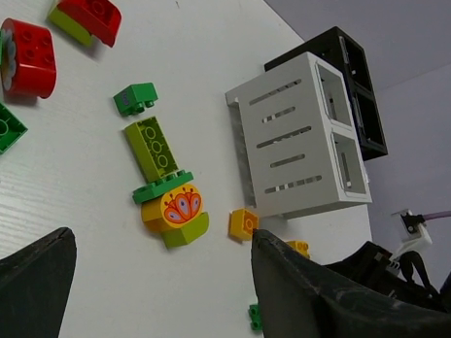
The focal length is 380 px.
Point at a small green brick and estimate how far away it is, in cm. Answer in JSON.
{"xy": [156, 189], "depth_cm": 37.7}
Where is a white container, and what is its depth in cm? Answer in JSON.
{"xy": [304, 158], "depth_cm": 46.4}
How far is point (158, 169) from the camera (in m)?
0.408
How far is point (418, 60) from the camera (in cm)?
85.2
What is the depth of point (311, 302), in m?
0.081
